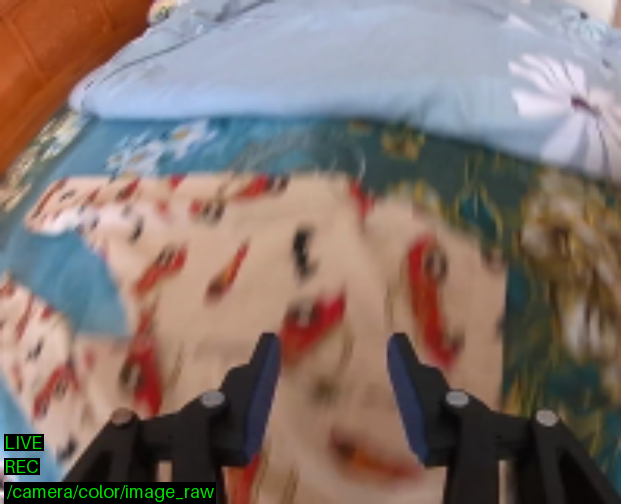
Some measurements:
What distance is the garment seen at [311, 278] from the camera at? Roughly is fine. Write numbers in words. Twenty-two centimetres.
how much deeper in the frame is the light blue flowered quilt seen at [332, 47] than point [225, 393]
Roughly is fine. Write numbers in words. Twenty-seven centimetres.
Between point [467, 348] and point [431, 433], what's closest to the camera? Point [431, 433].
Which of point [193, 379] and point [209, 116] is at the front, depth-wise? Point [193, 379].
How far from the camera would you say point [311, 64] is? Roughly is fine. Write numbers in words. Thirty-four centimetres.
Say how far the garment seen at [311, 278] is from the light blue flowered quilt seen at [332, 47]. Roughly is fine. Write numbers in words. Thirty-three centimetres.
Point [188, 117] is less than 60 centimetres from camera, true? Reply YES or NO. YES.
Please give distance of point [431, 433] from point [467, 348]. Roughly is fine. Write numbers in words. Thirteen centimetres.
